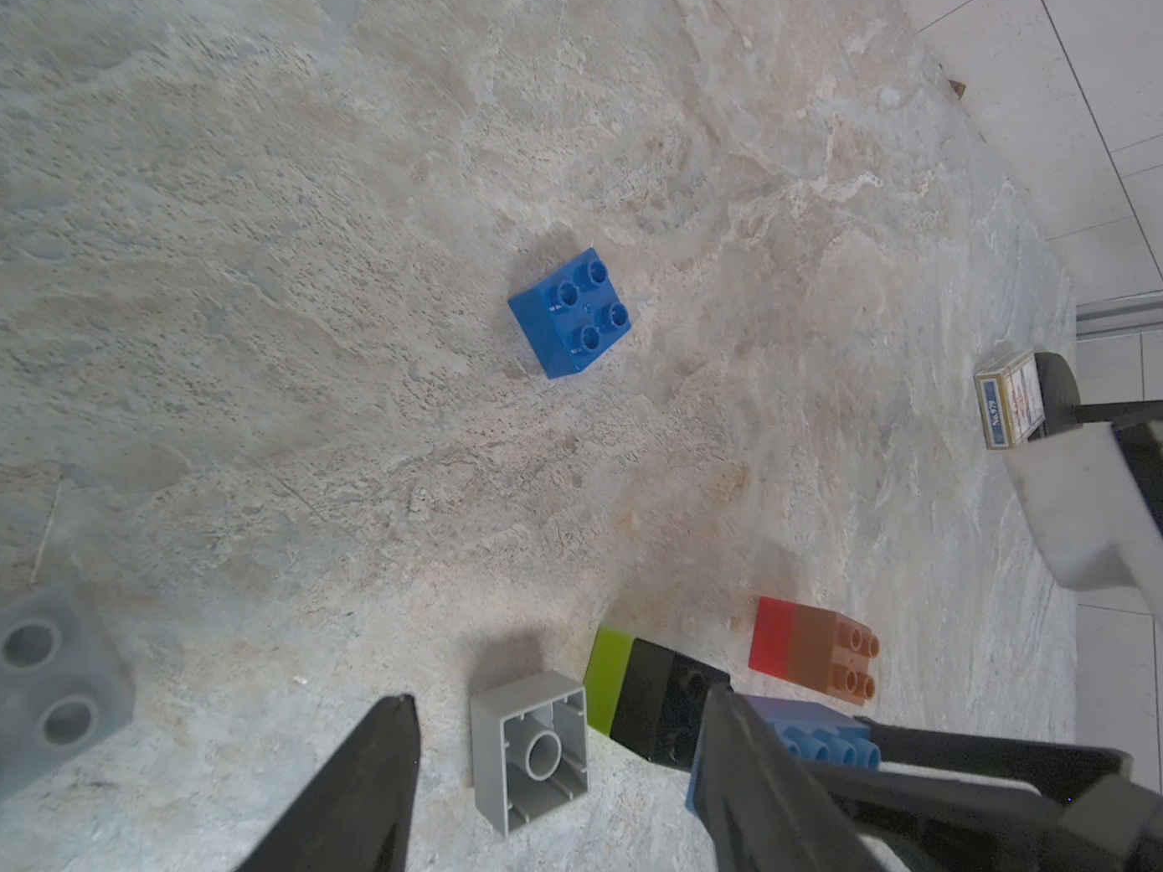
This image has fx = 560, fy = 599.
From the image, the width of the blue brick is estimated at 3.6 centimeters.
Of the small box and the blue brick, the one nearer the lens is the blue brick.
